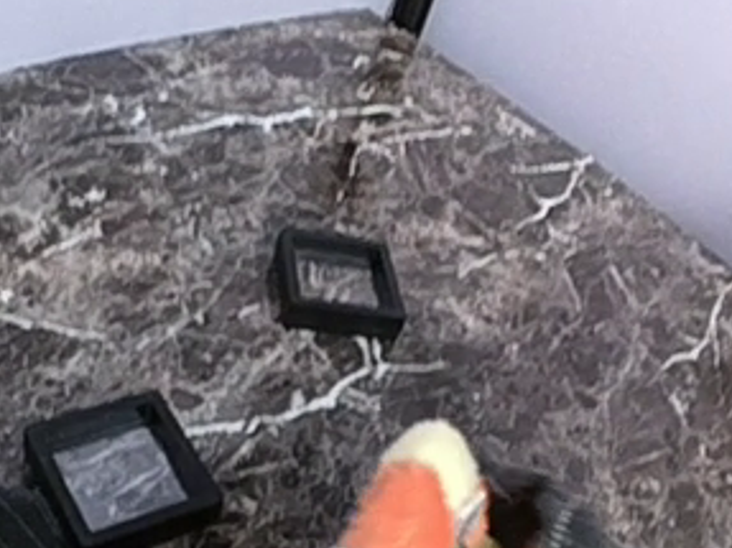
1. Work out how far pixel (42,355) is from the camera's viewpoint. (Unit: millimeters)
422 mm
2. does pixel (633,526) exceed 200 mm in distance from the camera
yes
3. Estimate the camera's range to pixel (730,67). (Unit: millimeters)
749 mm
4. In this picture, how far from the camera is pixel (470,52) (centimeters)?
94.3 cm
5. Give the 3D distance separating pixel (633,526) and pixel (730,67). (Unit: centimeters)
47.6 cm
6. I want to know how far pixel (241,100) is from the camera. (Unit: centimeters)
67.7 cm
